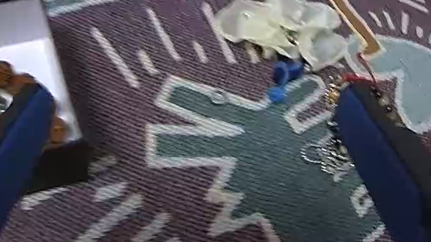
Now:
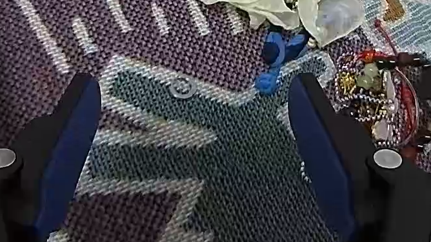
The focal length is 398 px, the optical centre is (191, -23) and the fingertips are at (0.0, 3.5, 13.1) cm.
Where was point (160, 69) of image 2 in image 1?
[202, 85]
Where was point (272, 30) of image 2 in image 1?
[279, 59]
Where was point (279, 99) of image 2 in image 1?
[285, 106]
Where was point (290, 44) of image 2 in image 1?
[292, 69]
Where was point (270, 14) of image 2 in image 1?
[278, 47]
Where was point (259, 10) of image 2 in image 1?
[270, 45]
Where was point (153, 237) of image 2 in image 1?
[202, 196]
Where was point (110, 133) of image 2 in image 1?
[170, 126]
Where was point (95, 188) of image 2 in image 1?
[160, 163]
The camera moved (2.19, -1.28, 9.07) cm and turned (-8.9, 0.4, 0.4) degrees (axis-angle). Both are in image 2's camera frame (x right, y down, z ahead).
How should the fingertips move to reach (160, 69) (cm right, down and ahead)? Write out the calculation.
In image 1: (202, 85)
Lens distortion: small
With the camera's turn undone = (202, 85) rotated by (8.9, -0.4, -0.4) degrees = (199, 21)
Parallax in y = 21 − 69 = -48 px
Pixels from centre = 21 − (-23) = 44 px
Depth = (focal length × move down − pixels from centre × move ahead) ÷ parallax = (398 × (-1.28) − 44 × 9.07) ÷ (-48) = (-509.44 − 399.08) ÷ (-48) = -908.52 ÷ (-48) = 18.9 cm
Right of the camera = (x − centre x) × depth ÷ focal length = (160 − 191) × 18.9 ÷ 398 = -1.5 cm
Down from the camera = (y − centre y) × depth ÷ focal length = (69 − (-23)) × 18.9 ÷ 398 = 4.4 cm
From the fingertips = (right, down, depth) − fingertips = (-1.5, 4.4, 18.9) − (0.0, 3.5, 13.1) = (-1.5, 0.9, 5.8) cm
Is that point where the fingertips would close? no
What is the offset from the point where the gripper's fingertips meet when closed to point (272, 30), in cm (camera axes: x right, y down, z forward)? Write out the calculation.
In image 1: (279, 59)
Lens distortion: too large to triangulate
Estimated depth ≈ 22.0 cm
Right of the camera = (x − centre x) × depth ÷ focal length = (272 − 191) × 22.0 ÷ 398 = 4.5 cm
Down from the camera = (y − centre y) × depth ÷ focal length = (30 − (-23)) × 22.0 ÷ 398 = 2.9 cm
From the fingertips = (right, down, depth) − fingertips = (4.5, 2.9, 22.0) − (0.0, 3.5, 13.1) = (4.5, -0.6, 8.9) cm
Is that point where the fingertips would close? no
